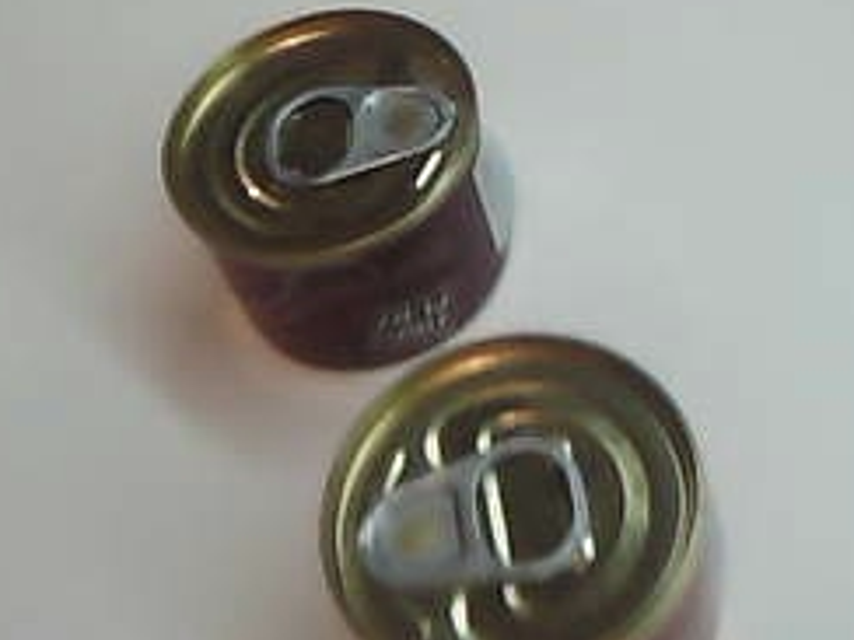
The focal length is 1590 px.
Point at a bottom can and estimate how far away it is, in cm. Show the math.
Pixel: (519, 543)
Endpoints: (339, 598), (707, 514)
Apparent size = √((707 − 339)² + (598 − 514)²) = 377 px
Actual size ≈ 5.2 cm
Depth = focal length × actual size / apparent size = 1590 × 5.2 / 377 = 21.9 cm
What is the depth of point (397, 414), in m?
0.235
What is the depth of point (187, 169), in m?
0.271
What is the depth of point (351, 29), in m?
0.284
